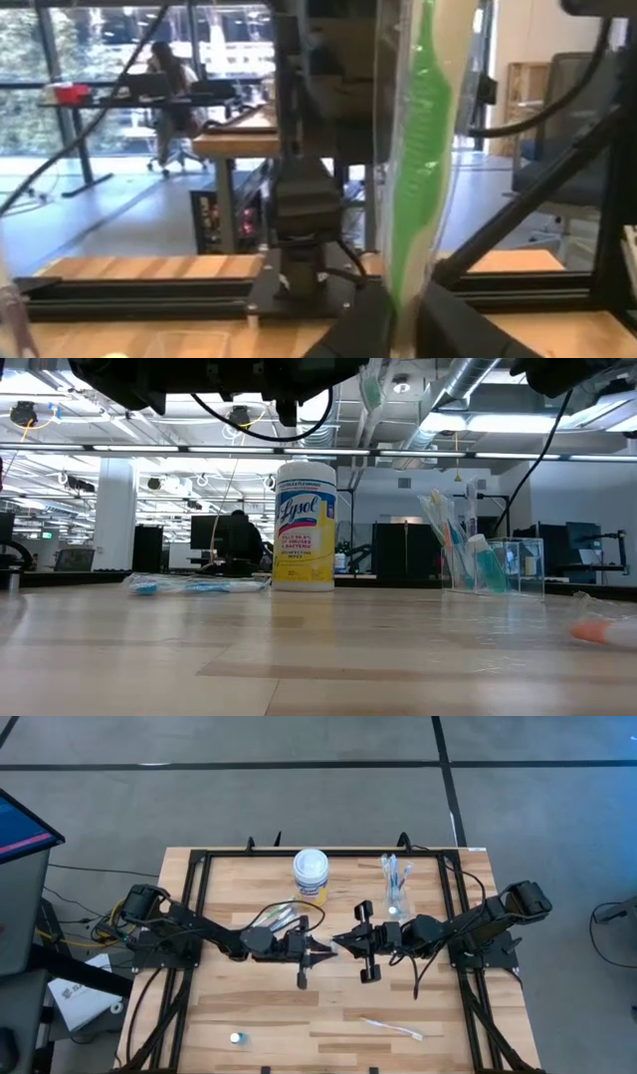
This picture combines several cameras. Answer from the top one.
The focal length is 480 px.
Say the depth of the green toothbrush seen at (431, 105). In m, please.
0.09
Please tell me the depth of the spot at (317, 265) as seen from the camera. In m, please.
0.54
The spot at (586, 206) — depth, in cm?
214
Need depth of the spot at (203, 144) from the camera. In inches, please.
72
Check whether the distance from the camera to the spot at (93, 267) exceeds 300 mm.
yes
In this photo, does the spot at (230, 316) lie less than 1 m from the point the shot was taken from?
yes
